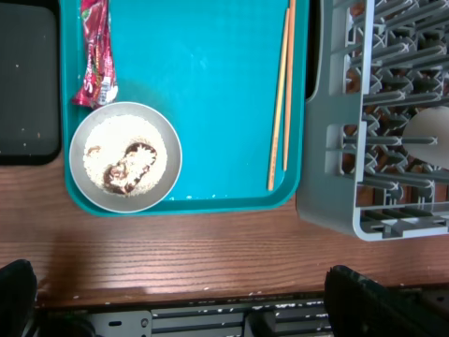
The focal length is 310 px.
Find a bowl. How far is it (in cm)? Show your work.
Pixel: (119, 204)
Endpoints: (86, 117), (165, 197)
Apparent size = sqrt((165 - 86)**2 + (197 - 117)**2) = 112 px
Physical size ~ 12.2 cm
Distance from the camera = focal length * physical size / apparent size = 310 * 12.2 / 112 = 33.8 cm
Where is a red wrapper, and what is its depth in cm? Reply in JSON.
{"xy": [98, 92], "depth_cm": 31.9}
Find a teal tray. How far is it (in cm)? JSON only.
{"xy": [195, 47], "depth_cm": 37.8}
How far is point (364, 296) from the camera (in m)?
0.08
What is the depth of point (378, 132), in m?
0.44
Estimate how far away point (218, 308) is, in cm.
39.9
